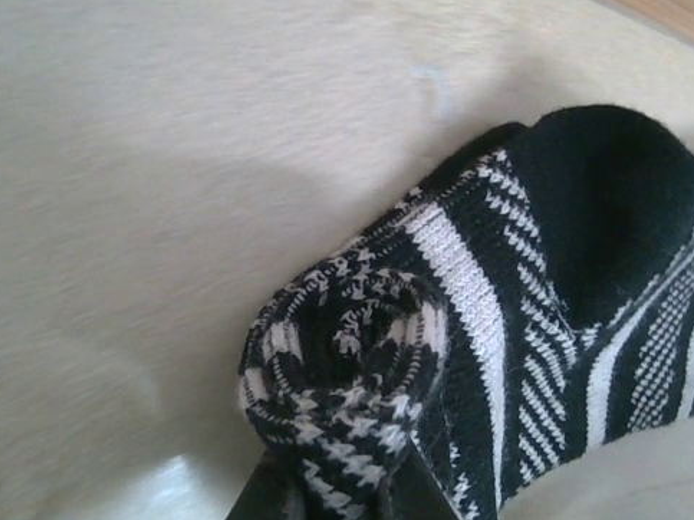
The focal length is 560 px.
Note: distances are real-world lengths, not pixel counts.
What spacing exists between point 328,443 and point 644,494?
178 mm

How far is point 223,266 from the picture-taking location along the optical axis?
97mm

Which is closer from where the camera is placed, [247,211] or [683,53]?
[247,211]

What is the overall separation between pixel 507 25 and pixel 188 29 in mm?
74

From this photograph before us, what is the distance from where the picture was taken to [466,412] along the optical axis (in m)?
0.115

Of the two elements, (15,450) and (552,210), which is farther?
(552,210)

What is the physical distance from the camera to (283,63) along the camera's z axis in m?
0.097

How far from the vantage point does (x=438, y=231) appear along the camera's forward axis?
10.7 cm

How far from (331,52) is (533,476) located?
0.378ft

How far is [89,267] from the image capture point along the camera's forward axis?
0.085 metres

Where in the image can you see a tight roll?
[342, 351]

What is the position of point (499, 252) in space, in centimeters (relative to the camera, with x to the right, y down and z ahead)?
(3.1, -0.2, 11.4)

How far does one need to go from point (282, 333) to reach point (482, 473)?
2.54 inches

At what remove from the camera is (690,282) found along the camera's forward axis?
163 millimetres

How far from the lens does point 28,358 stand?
83mm

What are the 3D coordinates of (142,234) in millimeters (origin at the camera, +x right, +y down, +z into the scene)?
(-33, -4, 89)

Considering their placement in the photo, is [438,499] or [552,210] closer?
[438,499]

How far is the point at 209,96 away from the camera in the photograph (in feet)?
0.298
